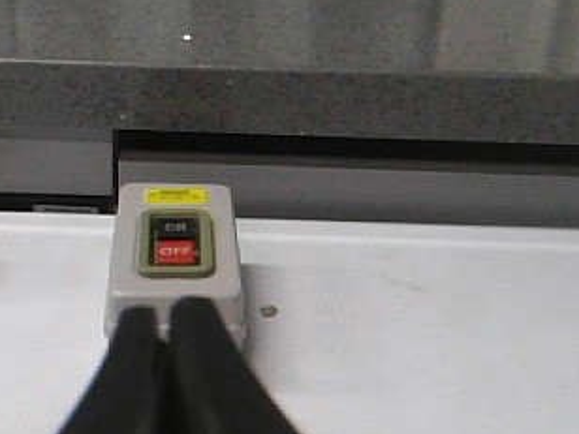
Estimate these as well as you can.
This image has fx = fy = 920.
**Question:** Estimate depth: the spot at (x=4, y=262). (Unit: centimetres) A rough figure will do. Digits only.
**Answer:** 48

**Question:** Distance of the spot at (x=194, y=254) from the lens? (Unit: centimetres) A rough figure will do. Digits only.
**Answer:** 41

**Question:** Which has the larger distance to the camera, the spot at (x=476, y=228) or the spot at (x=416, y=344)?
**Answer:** spot at (x=476, y=228)

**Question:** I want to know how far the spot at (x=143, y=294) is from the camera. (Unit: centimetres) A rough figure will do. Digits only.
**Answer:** 38

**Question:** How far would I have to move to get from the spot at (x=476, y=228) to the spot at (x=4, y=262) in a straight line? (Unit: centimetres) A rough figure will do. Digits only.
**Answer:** 27

